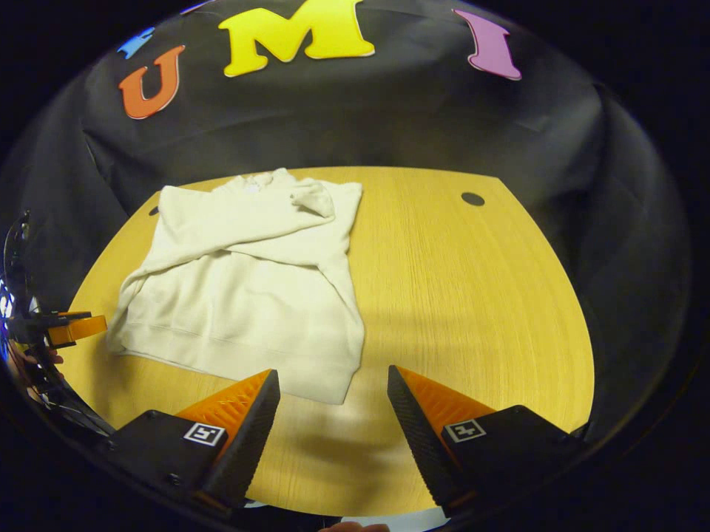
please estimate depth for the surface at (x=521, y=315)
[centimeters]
27.5 centimeters
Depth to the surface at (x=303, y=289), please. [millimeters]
310 millimeters
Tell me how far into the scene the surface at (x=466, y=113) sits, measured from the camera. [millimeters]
412 millimeters
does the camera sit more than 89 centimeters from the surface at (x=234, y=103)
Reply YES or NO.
NO
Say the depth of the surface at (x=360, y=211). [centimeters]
43.5 centimeters
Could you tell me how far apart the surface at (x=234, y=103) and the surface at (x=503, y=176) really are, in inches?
29.9 inches
